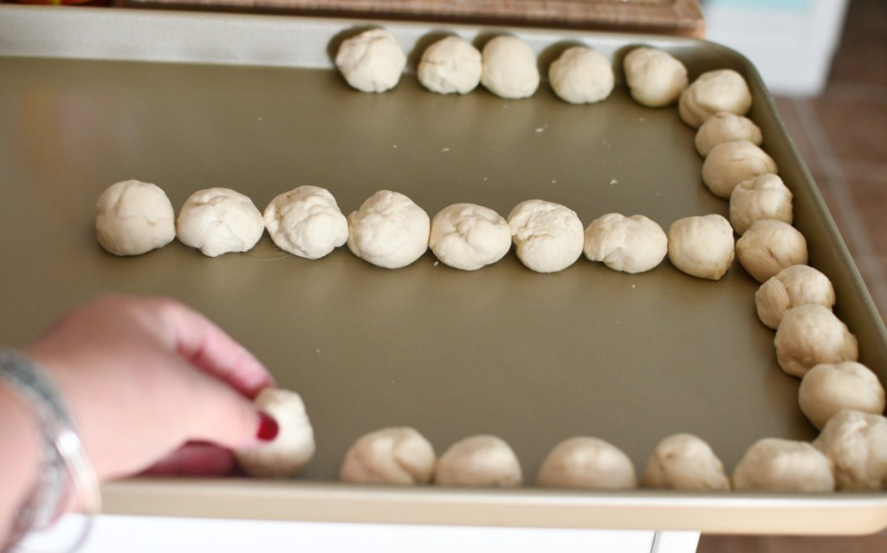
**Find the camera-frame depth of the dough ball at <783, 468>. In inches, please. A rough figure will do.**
22

